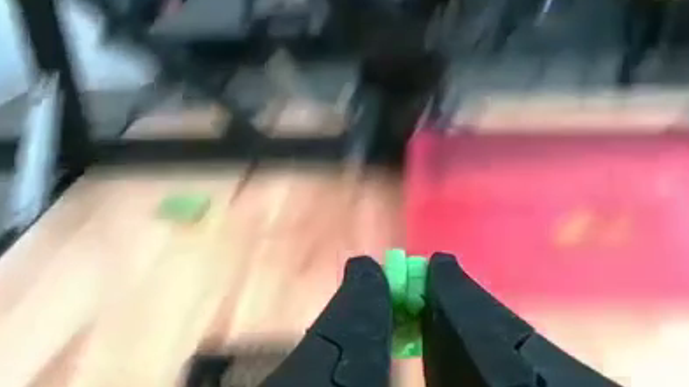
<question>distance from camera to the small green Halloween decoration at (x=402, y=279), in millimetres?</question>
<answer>I'd estimate 97 mm.</answer>
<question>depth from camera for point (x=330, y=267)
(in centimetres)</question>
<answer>Its depth is about 47.9 cm.</answer>
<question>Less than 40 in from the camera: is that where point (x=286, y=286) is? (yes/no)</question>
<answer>yes</answer>
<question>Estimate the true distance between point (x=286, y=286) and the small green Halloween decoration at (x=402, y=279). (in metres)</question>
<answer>That's roughly 0.372 m.</answer>
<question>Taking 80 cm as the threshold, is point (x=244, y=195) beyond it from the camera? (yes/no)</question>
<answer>no</answer>
